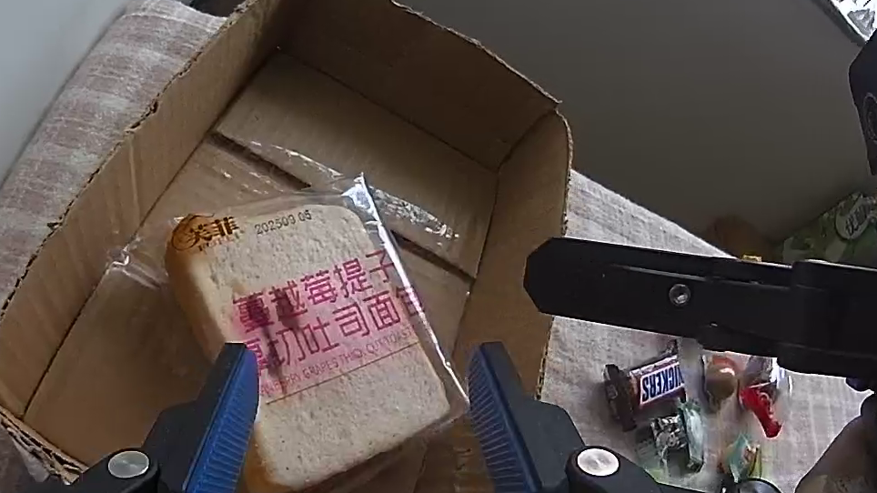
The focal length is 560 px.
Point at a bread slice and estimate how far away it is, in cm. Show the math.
Pixel: (294, 283)
Edges: (260, 207), (358, 465)
Apparent span = sqrt((358 - 260)^2 + (465 - 207)^2) = 276 px
Physical span ≈ 10.0 cm
Distance from the camera = focal length * physical span / apparent span = 560 * 10.0 / 276 = 20.3 cm
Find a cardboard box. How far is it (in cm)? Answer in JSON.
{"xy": [319, 82], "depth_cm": 31.2}
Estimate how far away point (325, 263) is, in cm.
20.5
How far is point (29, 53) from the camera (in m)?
0.21
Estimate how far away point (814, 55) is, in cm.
60.9
